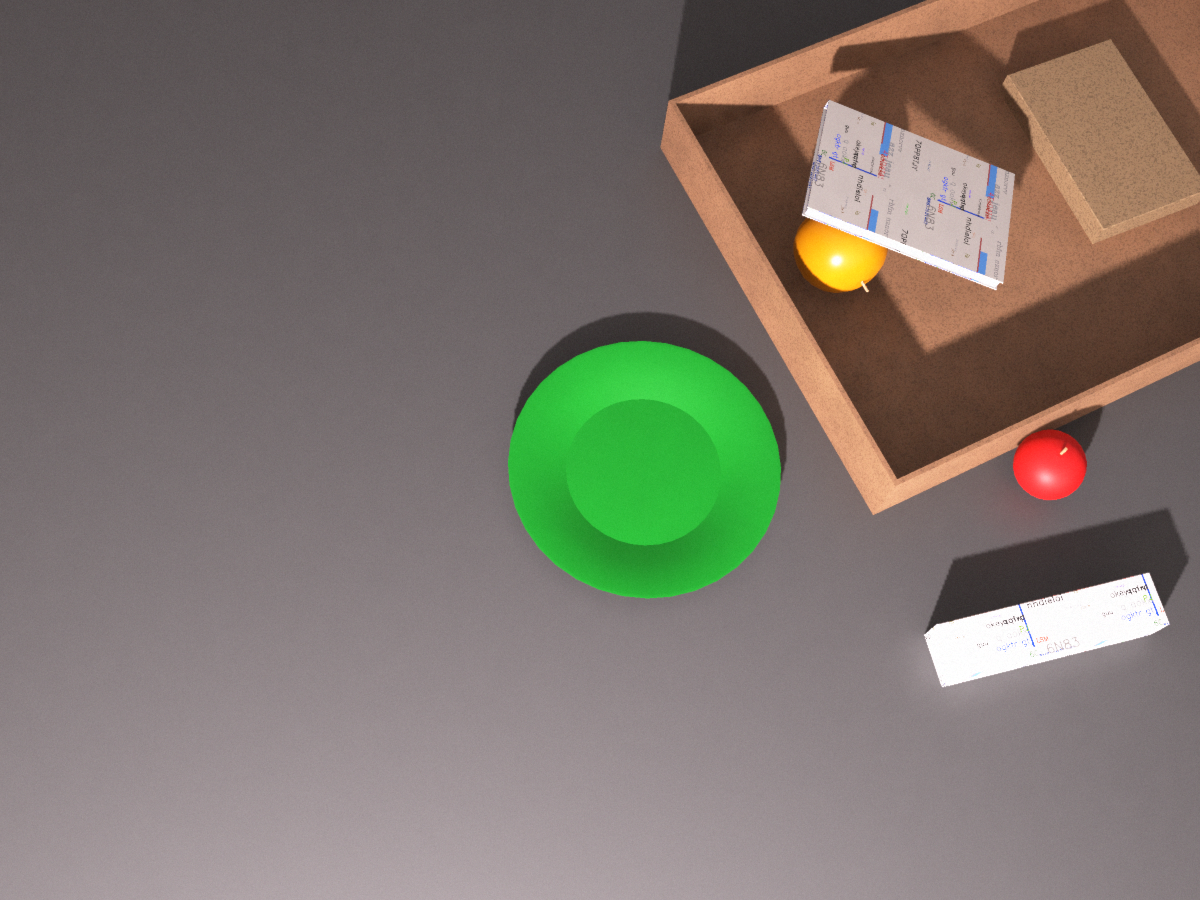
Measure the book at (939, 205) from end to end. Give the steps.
Actual size ~ 18.6 cm
Endpoints: (814, 156), (1008, 232)
Size in the image = sqrt((1008 - 814)**2 + (232 - 156)**2) = 208 px
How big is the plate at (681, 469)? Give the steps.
Actual size ~ 23.0 cm
Endpoints: (508, 469), (780, 469)
Size in the image = 780 - 508 = 272 px
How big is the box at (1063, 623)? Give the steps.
Actual size ~ 19.2 cm
Endpoints: (932, 657), (1159, 600)
Size in the image = sqrt((1159 - 932)**2 + (657 - 600)**2) = 234 px
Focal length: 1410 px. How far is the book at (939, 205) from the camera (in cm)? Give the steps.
Distance = focal length * actual size / size in the image = 1410 * 18.6 / 208 = 126.1 cm
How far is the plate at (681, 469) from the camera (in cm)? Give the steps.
Distance = focal length * actual size / size in the image = 1410 * 23.0 / 272 = 119.2 cm
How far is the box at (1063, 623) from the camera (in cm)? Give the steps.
Distance = focal length * actual size / size in the image = 1410 * 19.2 / 234 = 115.7 cm
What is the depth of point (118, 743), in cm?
110.5
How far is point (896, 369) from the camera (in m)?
1.255
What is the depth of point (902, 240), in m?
1.200
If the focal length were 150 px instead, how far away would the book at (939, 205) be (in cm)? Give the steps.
Distance = focal length * actual size / size in the image = 150 * 18.6 / 208 = 13.4 cm
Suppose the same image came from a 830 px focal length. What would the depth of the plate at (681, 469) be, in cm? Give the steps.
Distance = focal length * actual size / size in the image = 830 * 23.0 / 272 = 70.2 cm
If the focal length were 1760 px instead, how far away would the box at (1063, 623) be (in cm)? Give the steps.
Distance = focal length * actual size / size in the image = 1760 * 19.2 / 234 = 144.4 cm
